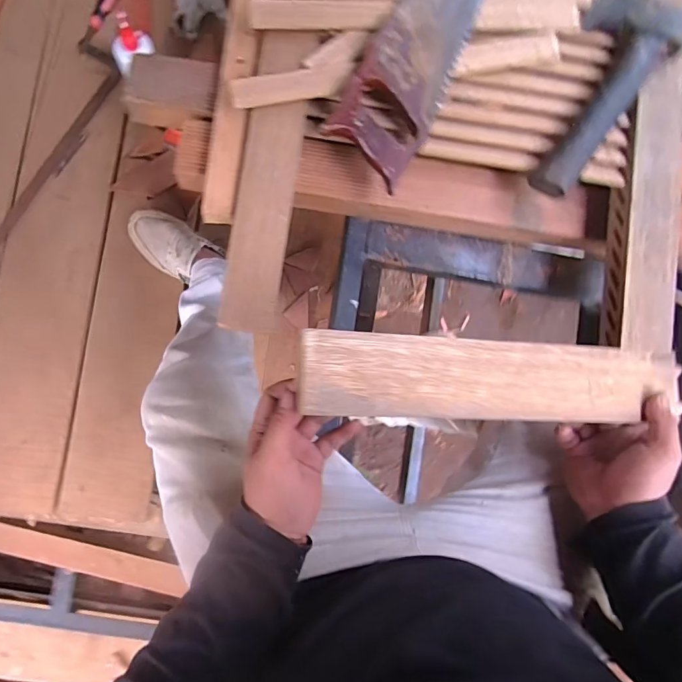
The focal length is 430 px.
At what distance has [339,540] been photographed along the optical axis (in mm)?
407

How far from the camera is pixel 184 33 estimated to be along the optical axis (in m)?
0.958

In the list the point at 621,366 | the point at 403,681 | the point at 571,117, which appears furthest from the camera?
the point at 571,117

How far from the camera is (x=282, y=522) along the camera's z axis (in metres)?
0.328

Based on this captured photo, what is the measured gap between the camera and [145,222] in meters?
0.840

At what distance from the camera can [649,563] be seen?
0.398 meters

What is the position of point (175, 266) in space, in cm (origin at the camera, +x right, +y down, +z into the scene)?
(-34.2, -15.0, 85.7)

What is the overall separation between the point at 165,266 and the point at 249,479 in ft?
2.155

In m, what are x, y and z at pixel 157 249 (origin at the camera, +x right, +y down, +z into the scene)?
(-0.378, -0.185, 0.855)

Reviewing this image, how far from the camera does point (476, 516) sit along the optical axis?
1.521 ft

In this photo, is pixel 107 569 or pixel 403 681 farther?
pixel 107 569

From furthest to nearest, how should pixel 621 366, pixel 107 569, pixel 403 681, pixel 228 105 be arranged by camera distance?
pixel 107 569 → pixel 228 105 → pixel 621 366 → pixel 403 681

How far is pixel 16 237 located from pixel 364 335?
890 millimetres

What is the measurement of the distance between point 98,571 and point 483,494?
35.13 inches

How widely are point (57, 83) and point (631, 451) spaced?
3.962 feet

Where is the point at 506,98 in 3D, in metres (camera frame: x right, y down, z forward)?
(0.194, -0.289, 0.558)

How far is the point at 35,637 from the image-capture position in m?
0.972

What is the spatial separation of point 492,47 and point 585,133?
151mm

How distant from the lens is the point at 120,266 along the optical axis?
0.884 m

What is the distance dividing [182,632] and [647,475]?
424mm

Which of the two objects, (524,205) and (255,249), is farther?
(524,205)

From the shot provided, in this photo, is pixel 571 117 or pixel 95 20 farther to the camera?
pixel 95 20

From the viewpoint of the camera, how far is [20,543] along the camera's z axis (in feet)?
2.756
